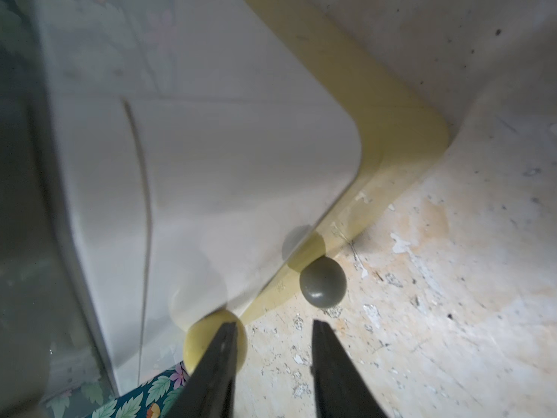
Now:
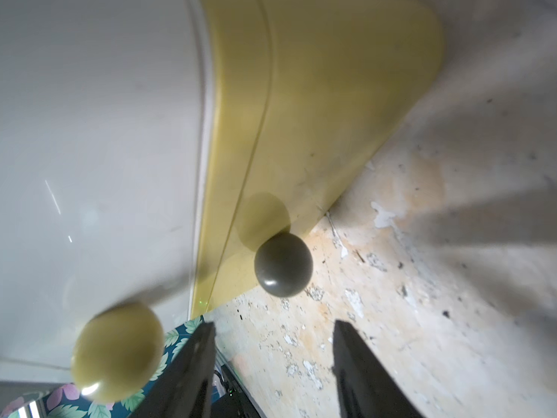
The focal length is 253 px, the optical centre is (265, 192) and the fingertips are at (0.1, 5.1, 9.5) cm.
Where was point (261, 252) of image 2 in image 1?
[306, 272]
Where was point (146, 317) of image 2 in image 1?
[227, 317]
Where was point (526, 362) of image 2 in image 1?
[507, 344]
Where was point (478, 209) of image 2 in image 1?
[471, 240]
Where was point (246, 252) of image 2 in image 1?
[293, 273]
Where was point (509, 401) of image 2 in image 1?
[497, 377]
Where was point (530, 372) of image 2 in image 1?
[510, 351]
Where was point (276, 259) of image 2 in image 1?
[322, 278]
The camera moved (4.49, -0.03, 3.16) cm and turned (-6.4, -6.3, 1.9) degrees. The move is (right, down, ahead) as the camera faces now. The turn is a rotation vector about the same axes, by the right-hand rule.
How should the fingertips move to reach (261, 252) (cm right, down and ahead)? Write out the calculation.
Match in image 1: (306, 272)
Lens distortion: small
Without the rotation = (306, 272) rotated by (6.4, 6.3, -1.9) degrees = (336, 242)
Parallax in x = 336 - 261 = 75 px
Pixels from centre = 336 - 265 = 71 px
Depth = (focal length * move right - pixels from centre * move ahead) / parallax = (253 * 4.49 - 71 * 3.16) / 75 = (1135.97 - 224.36) / 75 = 911.61 / 75 = 12.2 cm
Right of the camera ~ -0.2 cm
Down from the camera ~ 2.7 cm
Offset = (right, down, depth) - fingertips = (-0.2, 2.7, 12.2) - (0.1, 5.1, 9.5) = (-0.3, -2.4, 2.7) cm
Is that point where the fingertips would close? no
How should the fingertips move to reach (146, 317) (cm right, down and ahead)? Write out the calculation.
Match in image 1: (227, 317)
Lens distortion: small
Without the rotation = (227, 317) rotated by (6.4, 6.3, -1.9) degrees = (260, 283)
Parallax in x = 260 - 146 = 114 px
Pixels from centre = 260 - 265 = -5 px
Depth = (focal length * move right - pixels from centre * move ahead) / parallax = (253 * 4.49 - (-5) * 3.16) / 114 = (1135.97 - (-15.8)) / 114 = 1151.77 / 114 = 10.1 cm
Right of the camera ~ -4.9 cm
Down from the camera ~ 4.7 cm
Offset = (right, down, depth) - fingertips = (-4.9, 4.7, 10.1) - (0.1, 5.1, 9.5) = (-5.0, -0.4, 0.6) cm
Is that point where the fingertips would close? maybe
